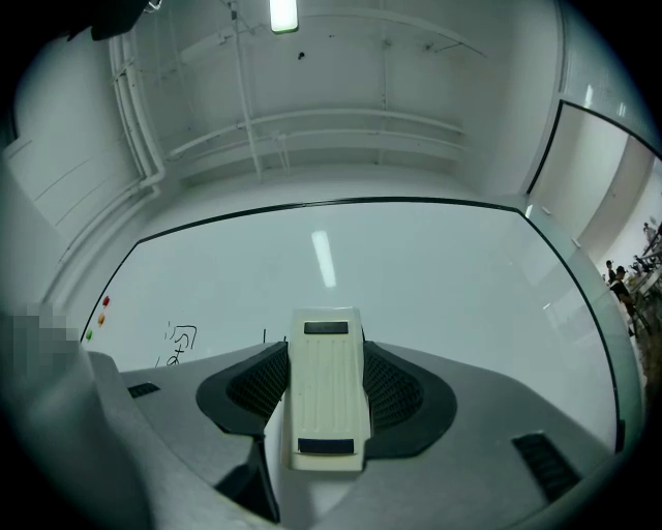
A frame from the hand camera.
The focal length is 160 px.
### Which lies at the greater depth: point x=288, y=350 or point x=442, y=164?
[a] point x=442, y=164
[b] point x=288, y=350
[a]

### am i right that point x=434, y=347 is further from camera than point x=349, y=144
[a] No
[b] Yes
[a]

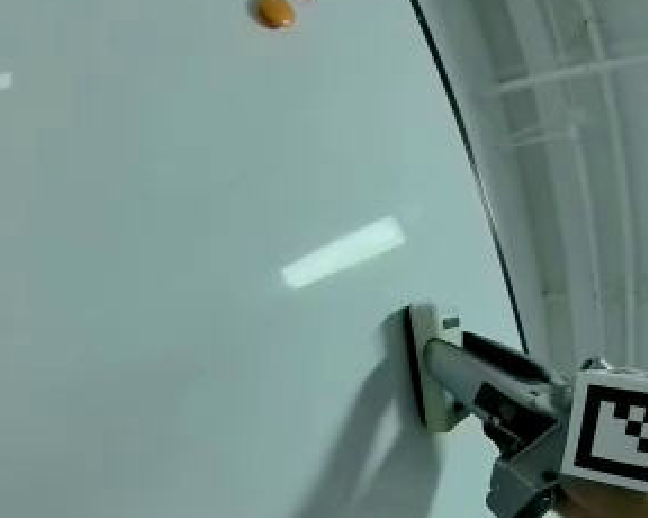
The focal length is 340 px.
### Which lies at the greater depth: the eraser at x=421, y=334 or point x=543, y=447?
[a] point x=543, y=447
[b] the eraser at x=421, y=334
[b]

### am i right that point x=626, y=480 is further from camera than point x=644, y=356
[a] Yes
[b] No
[b]

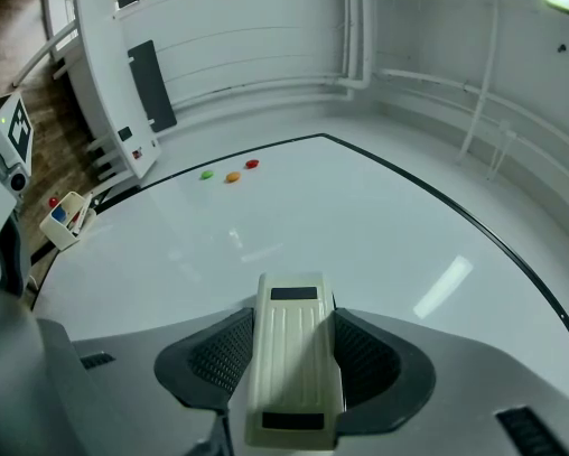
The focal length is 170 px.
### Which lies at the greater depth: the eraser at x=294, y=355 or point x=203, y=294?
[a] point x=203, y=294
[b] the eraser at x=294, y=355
[a]

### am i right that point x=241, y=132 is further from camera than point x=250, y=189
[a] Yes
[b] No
[a]

